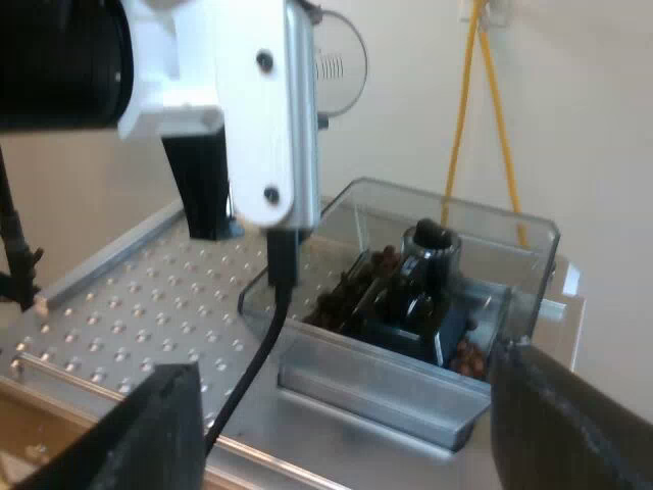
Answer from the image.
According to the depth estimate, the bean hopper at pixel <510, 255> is 388 millimeters from the camera.
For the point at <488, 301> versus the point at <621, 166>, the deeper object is the point at <621, 166>.
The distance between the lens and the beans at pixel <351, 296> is 371 millimeters.
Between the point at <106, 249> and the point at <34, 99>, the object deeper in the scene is the point at <106, 249>.
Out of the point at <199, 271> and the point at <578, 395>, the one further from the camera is the point at <199, 271>.
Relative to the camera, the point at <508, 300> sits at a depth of 387 millimeters.
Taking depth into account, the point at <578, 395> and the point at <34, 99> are 205 millimeters apart.
